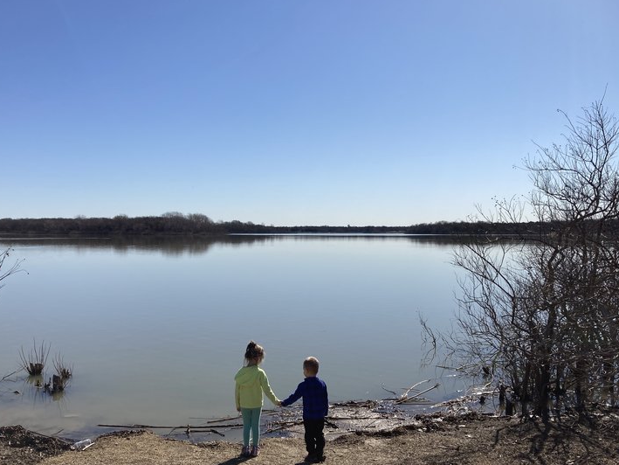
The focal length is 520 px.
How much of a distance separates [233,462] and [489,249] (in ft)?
23.9

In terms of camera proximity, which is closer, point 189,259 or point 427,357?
point 427,357

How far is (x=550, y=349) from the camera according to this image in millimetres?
8970

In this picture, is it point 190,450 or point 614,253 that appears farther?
point 190,450

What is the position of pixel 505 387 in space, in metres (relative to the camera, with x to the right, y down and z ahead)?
(4.42, 3.49, 11.87)

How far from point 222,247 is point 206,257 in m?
18.4

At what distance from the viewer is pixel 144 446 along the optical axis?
783cm

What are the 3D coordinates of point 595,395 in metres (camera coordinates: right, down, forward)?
(5.26, 3.00, 9.73)

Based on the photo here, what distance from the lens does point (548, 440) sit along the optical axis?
25.0ft

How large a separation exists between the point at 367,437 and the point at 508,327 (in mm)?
3648

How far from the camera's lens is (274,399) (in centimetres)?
658

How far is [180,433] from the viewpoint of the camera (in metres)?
9.50

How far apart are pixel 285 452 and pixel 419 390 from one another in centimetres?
622

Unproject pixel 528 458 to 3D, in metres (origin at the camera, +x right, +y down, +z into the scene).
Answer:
(2.83, 2.92, 6.81)

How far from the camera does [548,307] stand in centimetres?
761

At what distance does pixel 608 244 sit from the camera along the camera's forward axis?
7272 millimetres

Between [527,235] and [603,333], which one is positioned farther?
[527,235]

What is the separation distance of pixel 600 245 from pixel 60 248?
66213mm

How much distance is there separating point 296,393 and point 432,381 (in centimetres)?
768

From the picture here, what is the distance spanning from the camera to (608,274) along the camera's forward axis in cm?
559

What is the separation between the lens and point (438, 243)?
264ft

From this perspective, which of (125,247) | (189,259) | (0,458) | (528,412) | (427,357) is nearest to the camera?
(0,458)

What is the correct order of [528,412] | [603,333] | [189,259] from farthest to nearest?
[189,259] > [528,412] > [603,333]
